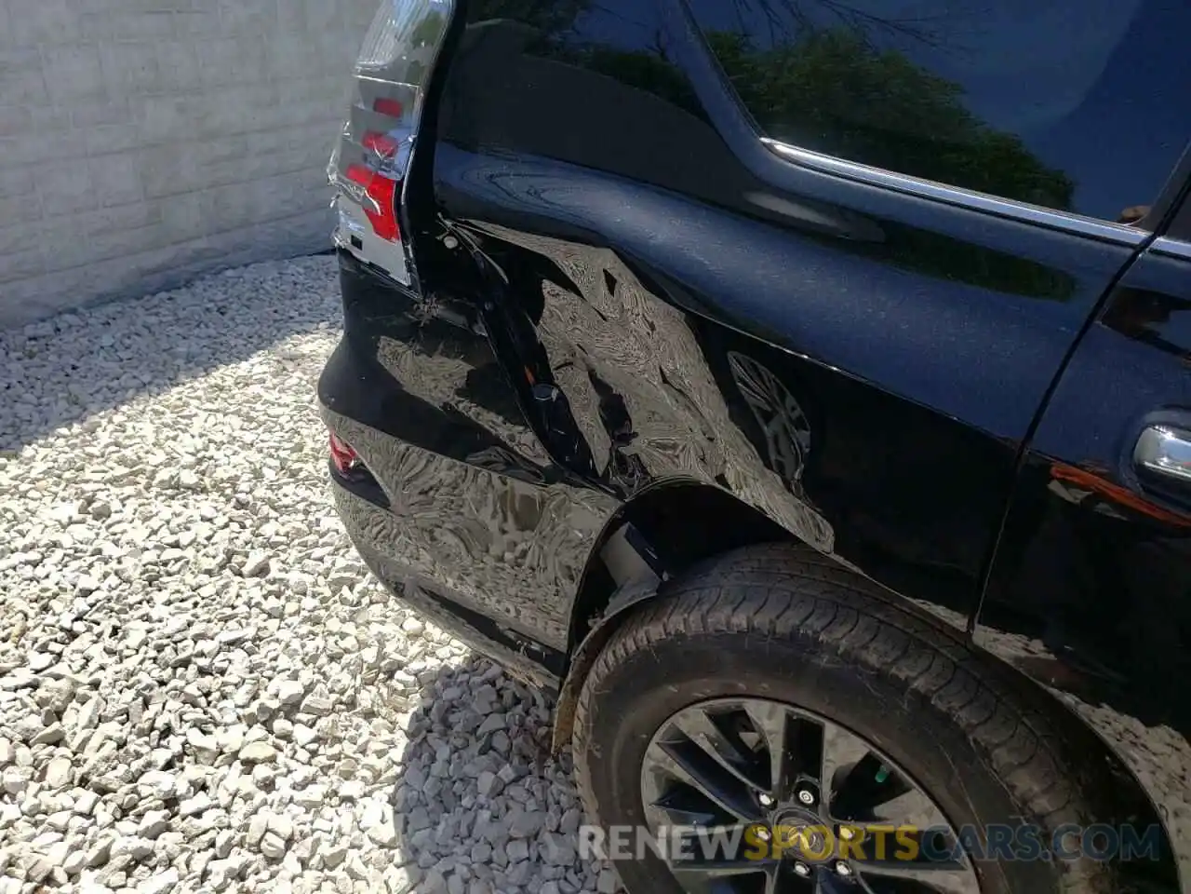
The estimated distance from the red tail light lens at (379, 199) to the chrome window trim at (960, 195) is 3.2 feet.
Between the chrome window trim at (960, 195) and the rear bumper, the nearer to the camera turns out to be the chrome window trim.
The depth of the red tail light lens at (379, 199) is 7.9 feet.
